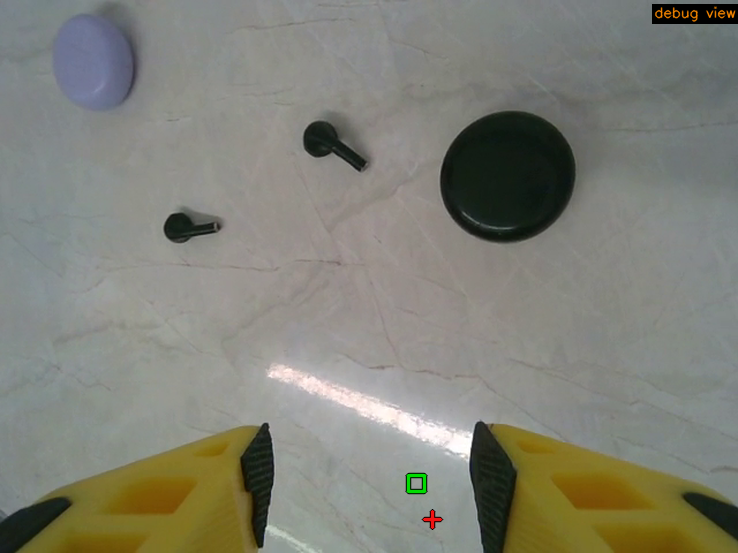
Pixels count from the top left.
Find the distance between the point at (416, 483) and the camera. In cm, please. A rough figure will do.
About 22 cm from the camera.
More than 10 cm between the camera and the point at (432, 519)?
yep
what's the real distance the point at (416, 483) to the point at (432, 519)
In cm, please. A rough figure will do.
Looks like 2 cm.
